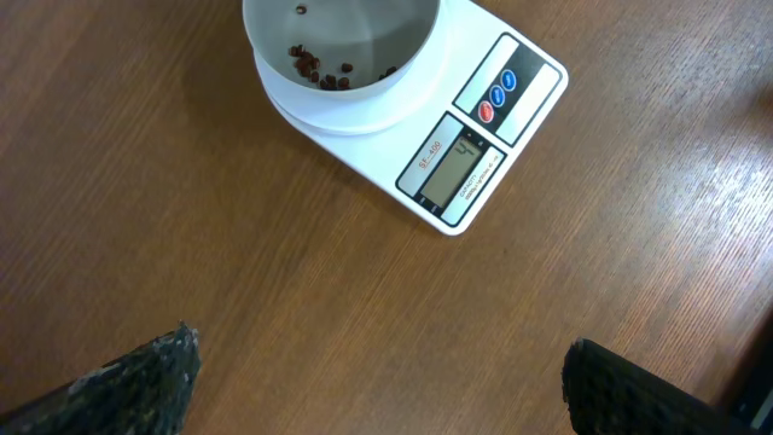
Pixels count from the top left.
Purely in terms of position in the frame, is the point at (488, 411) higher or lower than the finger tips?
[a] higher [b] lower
b
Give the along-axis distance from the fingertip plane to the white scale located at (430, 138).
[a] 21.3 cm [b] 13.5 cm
a
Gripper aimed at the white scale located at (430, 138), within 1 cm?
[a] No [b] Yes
a
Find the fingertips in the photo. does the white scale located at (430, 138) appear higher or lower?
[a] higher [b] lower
a
